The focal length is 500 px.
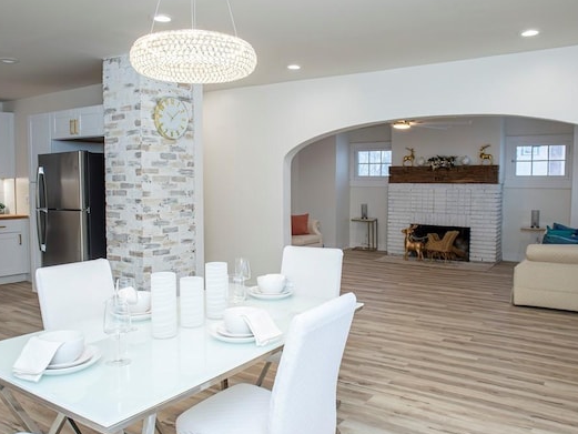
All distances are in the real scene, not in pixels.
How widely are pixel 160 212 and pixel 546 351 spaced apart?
3.49 m

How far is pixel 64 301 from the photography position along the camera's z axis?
250 cm

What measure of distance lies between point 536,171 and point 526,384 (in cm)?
618

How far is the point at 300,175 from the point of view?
33.7 ft

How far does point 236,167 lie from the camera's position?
638 cm

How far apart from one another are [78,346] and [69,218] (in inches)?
151

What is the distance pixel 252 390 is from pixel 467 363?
7.46 feet

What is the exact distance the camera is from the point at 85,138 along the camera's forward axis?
17.7 feet

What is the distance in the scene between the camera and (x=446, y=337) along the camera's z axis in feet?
14.8

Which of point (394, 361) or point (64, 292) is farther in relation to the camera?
point (394, 361)

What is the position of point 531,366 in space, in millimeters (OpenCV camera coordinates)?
(1801, 1111, 3821)

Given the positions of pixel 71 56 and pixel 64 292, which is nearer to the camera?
pixel 64 292

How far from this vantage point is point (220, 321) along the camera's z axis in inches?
91.2

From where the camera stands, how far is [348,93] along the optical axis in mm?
5561

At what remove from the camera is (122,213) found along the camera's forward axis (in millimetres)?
4631

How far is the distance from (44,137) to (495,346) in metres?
5.17

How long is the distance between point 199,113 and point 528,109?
311 cm

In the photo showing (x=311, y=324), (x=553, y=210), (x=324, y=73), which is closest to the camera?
(x=311, y=324)

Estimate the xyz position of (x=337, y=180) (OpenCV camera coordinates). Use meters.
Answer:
(0.96, -0.72, 9.97)

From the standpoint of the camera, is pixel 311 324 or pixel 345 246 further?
pixel 345 246

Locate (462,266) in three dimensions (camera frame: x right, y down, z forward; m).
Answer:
(2.78, 0.80, 8.23)

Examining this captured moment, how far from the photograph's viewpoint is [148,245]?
14.9ft

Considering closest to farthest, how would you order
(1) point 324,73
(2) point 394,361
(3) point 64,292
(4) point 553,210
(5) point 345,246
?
1. (3) point 64,292
2. (2) point 394,361
3. (1) point 324,73
4. (4) point 553,210
5. (5) point 345,246
